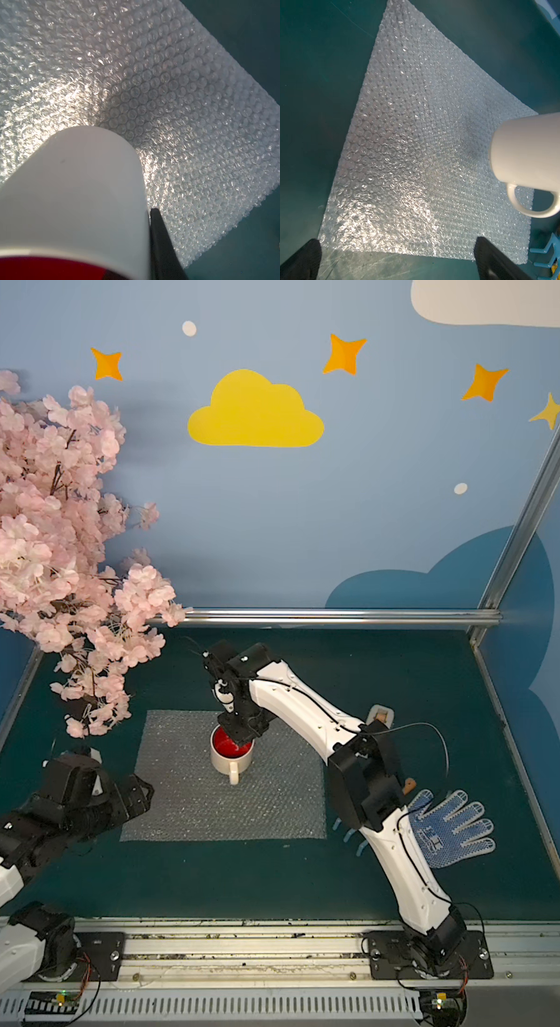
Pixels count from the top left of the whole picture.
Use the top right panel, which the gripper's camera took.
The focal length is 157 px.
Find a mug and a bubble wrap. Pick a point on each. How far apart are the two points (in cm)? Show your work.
Mug: pixel (534, 155), depth ≈ 15.5 cm
Bubble wrap: pixel (418, 145), depth ≈ 21.1 cm
Gap across the image ≈ 10.8 cm
Depth gap = 21.1 - 15.5 = 5.6 cm
Distance = √(gap across the image² + depth gap²) = √(10.8² + 5.6²) = 12.2 cm
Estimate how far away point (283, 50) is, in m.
0.153
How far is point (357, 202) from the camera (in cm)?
17.5
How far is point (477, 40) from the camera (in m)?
0.277
